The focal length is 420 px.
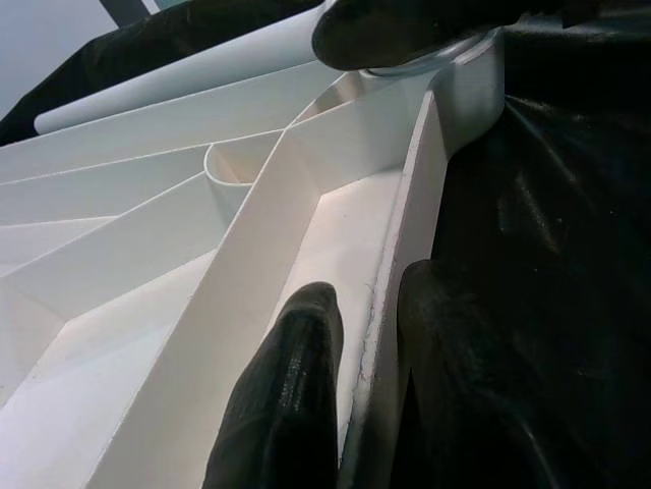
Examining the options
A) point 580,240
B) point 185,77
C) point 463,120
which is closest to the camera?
point 580,240

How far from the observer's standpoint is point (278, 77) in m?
0.221

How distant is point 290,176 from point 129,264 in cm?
9.4

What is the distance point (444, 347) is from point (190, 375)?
0.079m

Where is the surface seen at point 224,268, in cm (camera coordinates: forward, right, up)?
(13.4, -3.4, -0.8)

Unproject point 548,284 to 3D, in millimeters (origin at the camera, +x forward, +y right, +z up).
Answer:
(118, 63, -12)

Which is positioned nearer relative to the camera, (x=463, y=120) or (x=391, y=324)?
(x=391, y=324)

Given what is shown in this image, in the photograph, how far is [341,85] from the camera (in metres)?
0.188

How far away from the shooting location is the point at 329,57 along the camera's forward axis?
0.155 metres

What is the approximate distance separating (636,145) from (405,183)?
0.285 ft

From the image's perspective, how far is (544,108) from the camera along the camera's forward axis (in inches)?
6.84

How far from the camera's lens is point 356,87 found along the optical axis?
0.621 feet

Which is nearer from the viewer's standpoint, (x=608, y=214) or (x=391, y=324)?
(x=391, y=324)

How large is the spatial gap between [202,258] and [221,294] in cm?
6.9

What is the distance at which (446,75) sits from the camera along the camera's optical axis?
0.511ft

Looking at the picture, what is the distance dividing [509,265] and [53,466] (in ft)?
0.590

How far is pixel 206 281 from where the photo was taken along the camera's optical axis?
12.6 cm

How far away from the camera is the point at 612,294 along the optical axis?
0.108 meters

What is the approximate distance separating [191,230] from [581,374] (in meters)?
0.165

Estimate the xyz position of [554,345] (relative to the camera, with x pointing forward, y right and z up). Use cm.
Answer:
(10.5, 5.8, -2.6)

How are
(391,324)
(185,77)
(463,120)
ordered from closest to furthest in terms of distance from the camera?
(391,324) < (463,120) < (185,77)

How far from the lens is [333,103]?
0.187 meters
